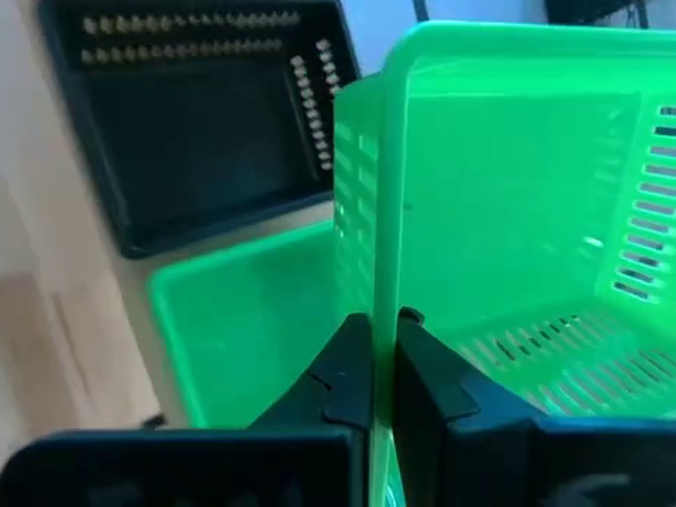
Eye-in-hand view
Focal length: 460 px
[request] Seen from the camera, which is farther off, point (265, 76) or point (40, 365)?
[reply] point (40, 365)
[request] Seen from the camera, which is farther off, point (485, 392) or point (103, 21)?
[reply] point (103, 21)
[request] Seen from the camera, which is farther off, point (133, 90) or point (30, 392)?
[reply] point (30, 392)
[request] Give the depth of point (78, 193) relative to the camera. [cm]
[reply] approx. 36.3 centimetres
